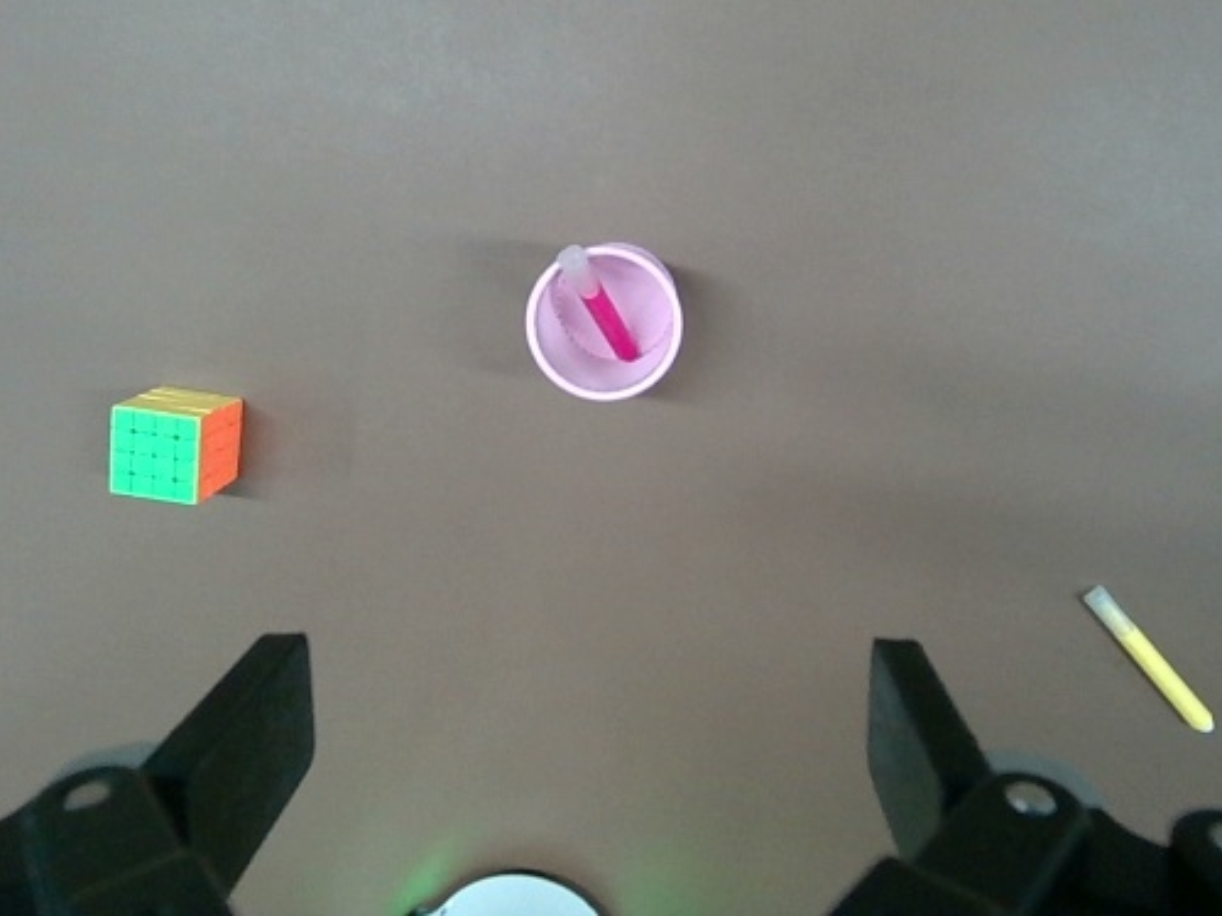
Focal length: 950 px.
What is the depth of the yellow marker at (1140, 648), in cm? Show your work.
Real size ≈ 13.4 cm
Edges: (1092, 591), (1210, 732)
Size in the image = sqrt((1210 - 1092)^2 + (732 - 591)^2) = 184 px
Depth = focal length * real size / size in the image = 950 * 13.4 / 184 = 69.2 cm
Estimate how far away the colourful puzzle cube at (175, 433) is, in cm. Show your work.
Real size ≈ 7.5 cm
Edges: (169, 499), (179, 390)
Size in the image = sqrt((179 - 169)^2 + (499 - 390)^2) = 109 px
Depth = focal length * real size / size in the image = 950 * 7.5 / 109 = 65.4 cm
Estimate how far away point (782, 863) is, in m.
0.705
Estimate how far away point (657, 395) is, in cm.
65.3
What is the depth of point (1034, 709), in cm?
67.8
